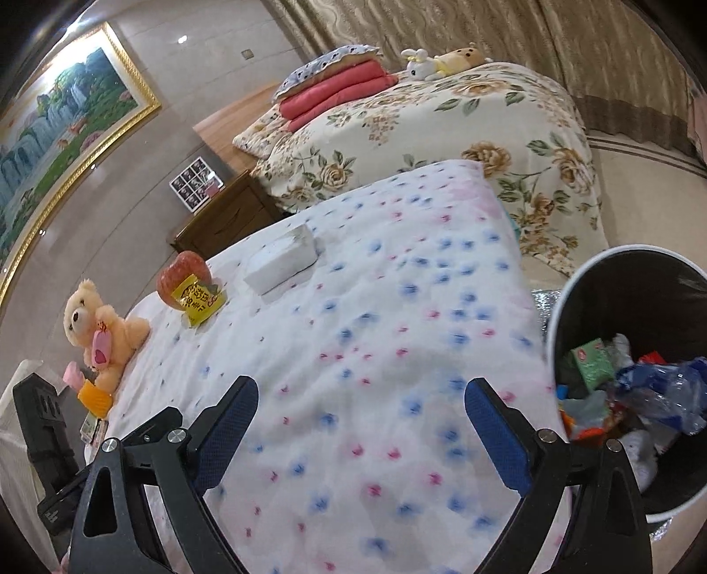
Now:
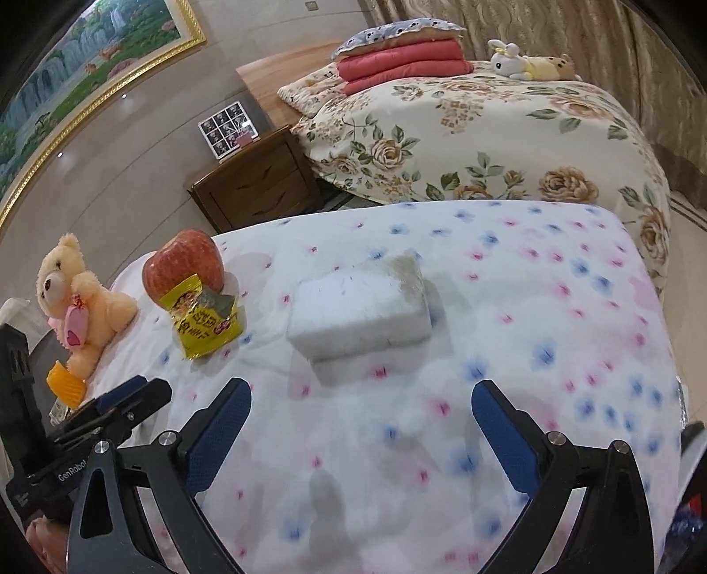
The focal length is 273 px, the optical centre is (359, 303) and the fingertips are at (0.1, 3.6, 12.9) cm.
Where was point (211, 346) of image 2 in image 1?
[207, 314]
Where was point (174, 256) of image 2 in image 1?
[178, 266]
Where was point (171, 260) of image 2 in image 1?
[176, 269]
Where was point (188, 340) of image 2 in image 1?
[192, 312]
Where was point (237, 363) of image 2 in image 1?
[227, 327]
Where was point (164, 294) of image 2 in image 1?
[173, 291]
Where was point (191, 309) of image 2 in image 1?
[192, 290]
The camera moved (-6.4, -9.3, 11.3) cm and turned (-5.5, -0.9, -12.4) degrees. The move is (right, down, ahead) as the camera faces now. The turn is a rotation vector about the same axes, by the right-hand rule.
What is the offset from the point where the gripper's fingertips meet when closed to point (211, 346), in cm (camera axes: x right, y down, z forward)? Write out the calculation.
Match in image 1: (207, 314)
Lens distortion: too large to triangulate
Depth by eye ≈ 19.9 cm
Right of the camera ≈ -12.2 cm
Down from the camera ≈ 3.6 cm
From the fingertips = (right, down, depth) - fingertips = (-12.2, 3.6, 19.9) - (0.1, 3.6, 12.9) = (-12.3, 0.0, 7.0) cm
Would closing now pinch that exact spot? no
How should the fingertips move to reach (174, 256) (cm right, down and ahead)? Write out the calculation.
Match in image 1: (178, 266)
Lens distortion: too large to triangulate
Depth by eye ≈ 20.1 cm
Right of the camera ≈ -16.6 cm
Down from the camera ≈ -4.2 cm
From the fingertips = (right, down, depth) - fingertips = (-16.6, -4.2, 20.1) - (0.1, 3.6, 12.9) = (-16.7, -7.8, 7.2) cm
Would closing now pinch that exact spot? no
